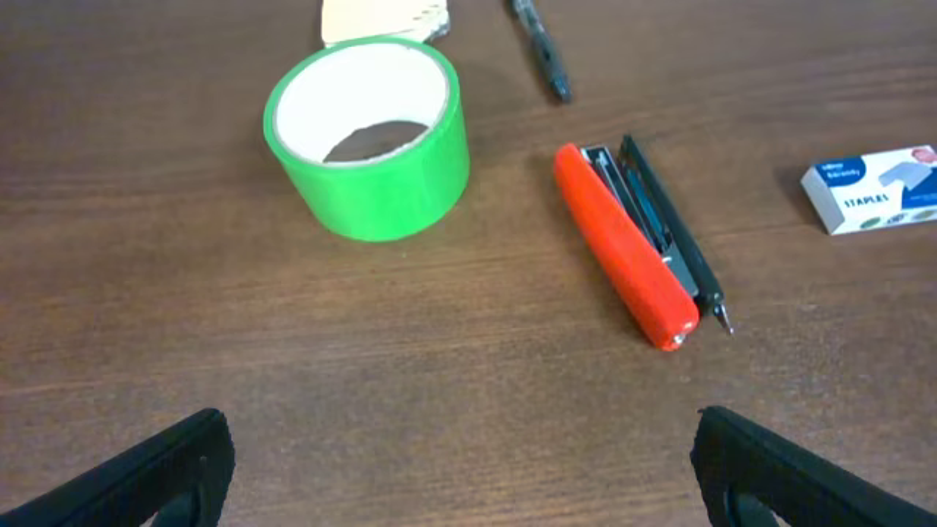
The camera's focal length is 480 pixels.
In a mirrored copy of the camera image, which side of the green tape roll @ column 372, row 81 would the black pen @ column 542, row 43 appear on: right or left?
A. right
B. left
B. left
If a tool sweeps the black pen @ column 542, row 43 rightward in the camera image, does the black pen @ column 542, row 43 get closer to the green tape roll @ column 372, row 81?
A. no
B. yes
A. no
